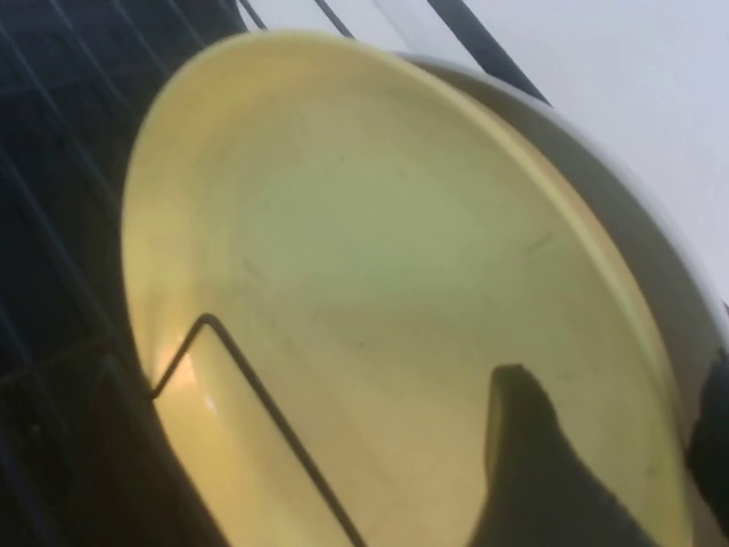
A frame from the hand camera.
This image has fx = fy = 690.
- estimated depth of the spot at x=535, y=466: 8.1 cm
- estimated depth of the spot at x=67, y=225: 30.0 cm
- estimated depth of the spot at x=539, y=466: 8.1 cm
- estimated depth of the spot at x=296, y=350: 21.7 cm
